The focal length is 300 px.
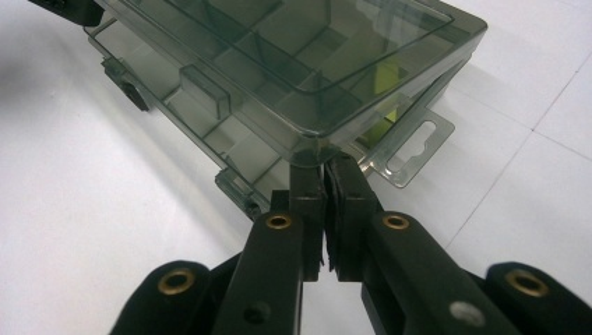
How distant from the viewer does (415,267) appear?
5.8 cm

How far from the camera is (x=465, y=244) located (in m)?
0.148

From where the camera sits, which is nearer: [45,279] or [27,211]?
[45,279]

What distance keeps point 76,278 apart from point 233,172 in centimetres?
11.6

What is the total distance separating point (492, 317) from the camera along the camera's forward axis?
0.047 meters

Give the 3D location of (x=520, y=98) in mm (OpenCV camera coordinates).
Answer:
(133, -41, 178)

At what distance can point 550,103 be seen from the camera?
0.571 ft

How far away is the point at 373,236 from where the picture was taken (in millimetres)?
70

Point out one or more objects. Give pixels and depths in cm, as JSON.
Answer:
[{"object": "lid", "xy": [317, 143], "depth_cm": 8.9}]

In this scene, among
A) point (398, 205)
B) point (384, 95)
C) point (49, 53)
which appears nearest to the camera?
point (384, 95)

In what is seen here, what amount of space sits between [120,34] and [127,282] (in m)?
0.149

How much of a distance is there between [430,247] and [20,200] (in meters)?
0.245

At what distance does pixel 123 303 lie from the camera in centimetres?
15.8

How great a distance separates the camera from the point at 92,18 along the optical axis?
187mm

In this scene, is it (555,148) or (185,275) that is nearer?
(185,275)

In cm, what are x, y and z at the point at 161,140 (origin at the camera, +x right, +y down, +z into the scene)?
(-8.9, -1.8, 20.1)

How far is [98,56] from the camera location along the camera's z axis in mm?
248

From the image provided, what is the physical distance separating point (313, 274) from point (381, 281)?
0.064 feet
